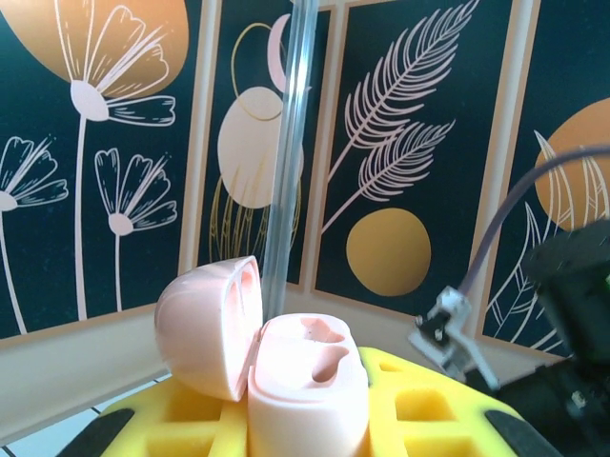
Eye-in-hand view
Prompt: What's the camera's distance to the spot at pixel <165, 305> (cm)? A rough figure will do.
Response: approx. 6 centimeters

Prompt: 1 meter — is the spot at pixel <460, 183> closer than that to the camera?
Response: yes

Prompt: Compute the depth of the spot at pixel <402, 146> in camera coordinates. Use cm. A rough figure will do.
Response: approx. 74 centimeters

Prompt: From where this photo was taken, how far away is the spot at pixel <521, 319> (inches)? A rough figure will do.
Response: approx. 25 inches

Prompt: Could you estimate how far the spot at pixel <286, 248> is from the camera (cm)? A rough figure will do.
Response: approx. 88 centimeters

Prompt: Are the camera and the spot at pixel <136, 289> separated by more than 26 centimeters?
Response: yes

